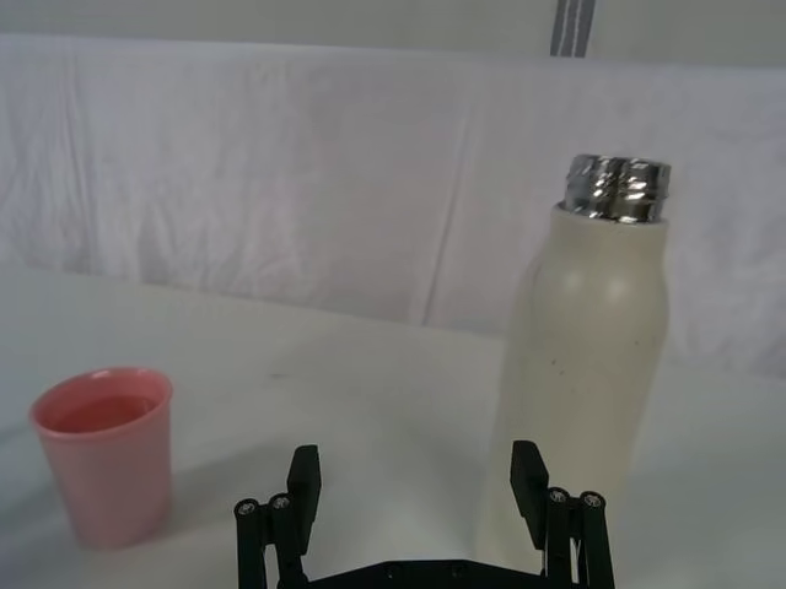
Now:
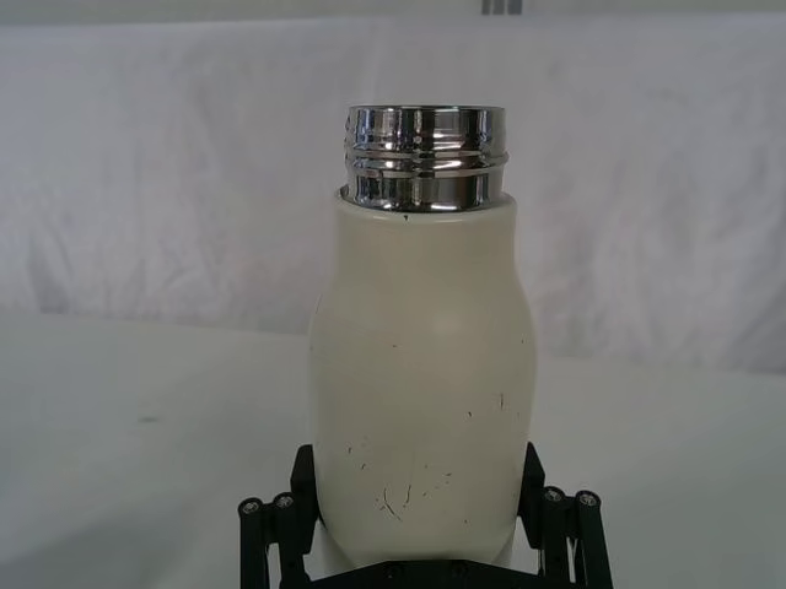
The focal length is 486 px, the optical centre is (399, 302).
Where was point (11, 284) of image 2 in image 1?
[120, 258]
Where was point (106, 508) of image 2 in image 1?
[262, 436]
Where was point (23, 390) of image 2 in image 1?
[161, 346]
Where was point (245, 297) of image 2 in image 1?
[329, 284]
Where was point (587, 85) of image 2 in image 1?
[652, 124]
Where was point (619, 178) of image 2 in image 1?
[673, 204]
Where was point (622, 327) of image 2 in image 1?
[663, 332]
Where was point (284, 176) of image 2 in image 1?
[379, 181]
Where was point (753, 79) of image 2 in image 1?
out of view
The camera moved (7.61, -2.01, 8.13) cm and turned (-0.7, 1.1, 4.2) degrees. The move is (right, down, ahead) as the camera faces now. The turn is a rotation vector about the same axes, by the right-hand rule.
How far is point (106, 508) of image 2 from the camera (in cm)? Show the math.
Match in image 1: (262, 436)
Lens distortion: small
Corrected for the turn = (262, 436) rotated by (0.7, -1.1, -4.2) degrees = (262, 440)
Parallax in x = 262 − 106 = 156 px
Pixels from centre = 262 − 399 = -137 px
Depth = (focal length × move right − pixels from centre × move ahead) / parallax = (486 × 7.61 − (-137) × 8.13) / 156 = (3698.46 − (-1113.81)) / 156 = 4812.27 / 156 = 30.8 cm
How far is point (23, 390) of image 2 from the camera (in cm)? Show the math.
Match in image 1: (161, 346)
Lens distortion: small
Corrected for the turn = (161, 346) rotated by (0.7, -1.1, -4.2) degrees = (153, 358)
Parallax in x = 153 − 23 = 130 px
Pixels from centre = 153 − 399 = -246 px
Depth = (focal length × move right − pixels from centre × move ahead) / parallax = (486 × 7.61 − (-246) × 8.13) / 130 = (3698.46 − (-1999.98)) / 130 = 5698.44 / 130 = 43.8 cm
